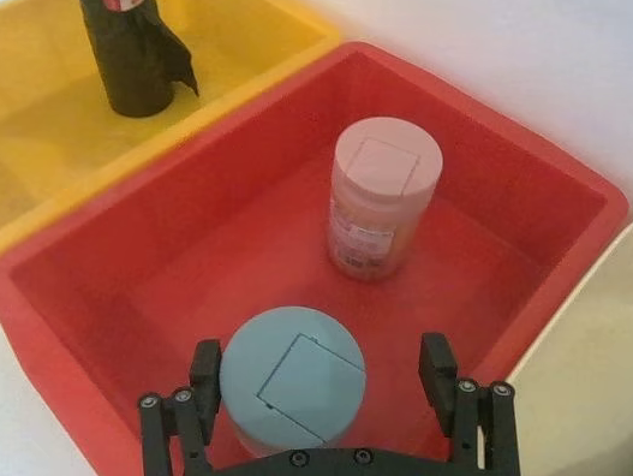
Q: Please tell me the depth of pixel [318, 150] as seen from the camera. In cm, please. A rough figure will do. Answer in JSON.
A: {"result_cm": 32}
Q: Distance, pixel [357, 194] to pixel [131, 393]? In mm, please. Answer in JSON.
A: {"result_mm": 148}
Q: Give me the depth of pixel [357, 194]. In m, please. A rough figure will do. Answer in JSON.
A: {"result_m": 0.21}
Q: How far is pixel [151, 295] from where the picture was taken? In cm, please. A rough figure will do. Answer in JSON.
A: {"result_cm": 26}
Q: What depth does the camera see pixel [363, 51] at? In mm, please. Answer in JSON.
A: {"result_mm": 284}
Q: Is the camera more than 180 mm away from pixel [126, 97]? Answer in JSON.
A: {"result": true}
